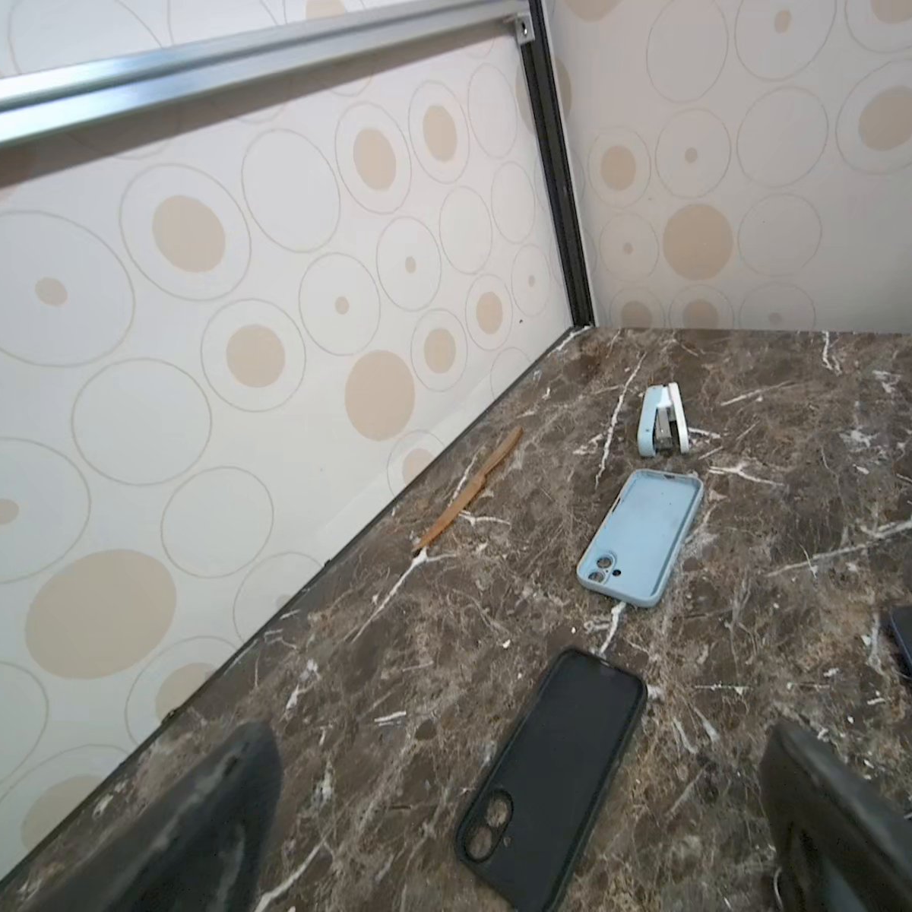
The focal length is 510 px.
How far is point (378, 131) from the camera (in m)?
0.574
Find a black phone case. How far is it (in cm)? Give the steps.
Pixel: (555, 774)
Opposite edges: (495, 756), (602, 804)
Size in pixels = √((602 − 495)² + (804 − 756)²) = 117 px
Actual size ≈ 7.7 cm
Depth = focal length × actual size ÷ size in pixels = 510 × 7.7 ÷ 117 = 33.6 cm
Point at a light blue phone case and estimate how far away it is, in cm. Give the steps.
Pixel: (641, 536)
Opposite edges: (605, 516), (681, 549)
Size in pixels = √((681 − 605)² + (549 − 516)²) = 83 px
Actual size ≈ 7.8 cm
Depth = focal length × actual size ÷ size in pixels = 510 × 7.8 ÷ 83 = 47.9 cm
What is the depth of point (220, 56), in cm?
41.7
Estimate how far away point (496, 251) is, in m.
0.757
